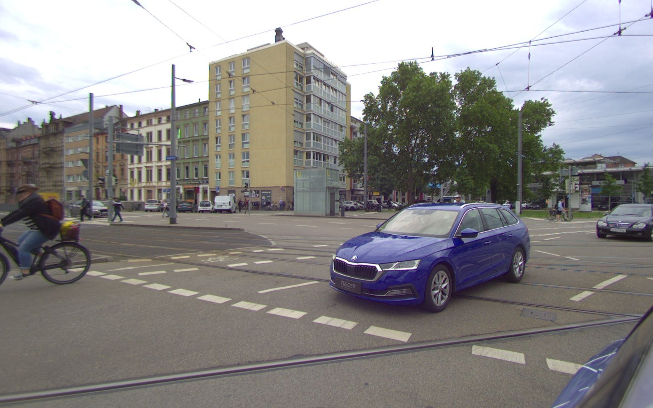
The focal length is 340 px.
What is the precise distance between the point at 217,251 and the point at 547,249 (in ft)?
32.9

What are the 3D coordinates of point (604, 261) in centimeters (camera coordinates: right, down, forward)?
(690, 145, 826)

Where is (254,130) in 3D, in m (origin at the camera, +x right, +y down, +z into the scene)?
(-9.85, -9.78, 49.21)

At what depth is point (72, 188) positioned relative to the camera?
7766 cm

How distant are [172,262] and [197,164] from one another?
50782mm

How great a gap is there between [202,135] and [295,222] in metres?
39.8

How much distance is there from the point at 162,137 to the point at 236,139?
60.5 feet

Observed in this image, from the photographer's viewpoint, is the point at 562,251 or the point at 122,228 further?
the point at 122,228

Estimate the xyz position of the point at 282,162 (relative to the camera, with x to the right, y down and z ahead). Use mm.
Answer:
(-5538, -5020, 46675)

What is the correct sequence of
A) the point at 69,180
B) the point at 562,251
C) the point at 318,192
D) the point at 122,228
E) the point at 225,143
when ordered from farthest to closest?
1. the point at 69,180
2. the point at 225,143
3. the point at 318,192
4. the point at 122,228
5. the point at 562,251

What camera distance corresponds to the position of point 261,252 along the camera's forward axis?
1001 centimetres

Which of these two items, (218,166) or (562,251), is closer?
(562,251)

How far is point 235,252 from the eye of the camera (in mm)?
9993

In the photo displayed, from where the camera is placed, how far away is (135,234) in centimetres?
1594

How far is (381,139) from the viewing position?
147 ft

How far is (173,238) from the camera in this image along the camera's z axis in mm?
13921

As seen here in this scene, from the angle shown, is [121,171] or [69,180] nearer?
[121,171]

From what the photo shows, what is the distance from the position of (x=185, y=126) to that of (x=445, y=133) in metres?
41.9

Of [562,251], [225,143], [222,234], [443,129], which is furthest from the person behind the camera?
[225,143]

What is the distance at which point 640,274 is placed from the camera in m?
6.85

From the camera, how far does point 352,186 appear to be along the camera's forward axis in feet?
212

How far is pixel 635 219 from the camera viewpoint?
13.1m

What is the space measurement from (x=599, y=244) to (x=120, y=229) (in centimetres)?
2198
